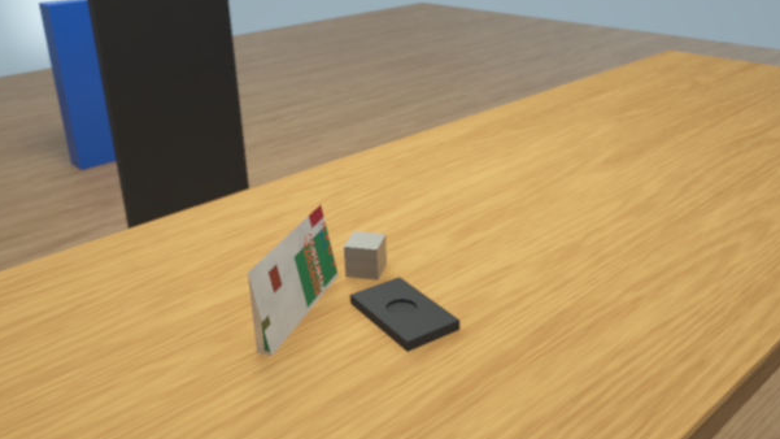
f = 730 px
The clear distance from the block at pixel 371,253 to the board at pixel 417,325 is 1.9 centimetres.
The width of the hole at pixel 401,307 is 2.5 centimetres.
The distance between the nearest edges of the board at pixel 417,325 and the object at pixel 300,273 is 2.9 centimetres.
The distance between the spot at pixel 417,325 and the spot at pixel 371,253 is 9.7 centimetres.
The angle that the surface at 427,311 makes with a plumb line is 90 deg.
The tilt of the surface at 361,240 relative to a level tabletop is 1 deg.
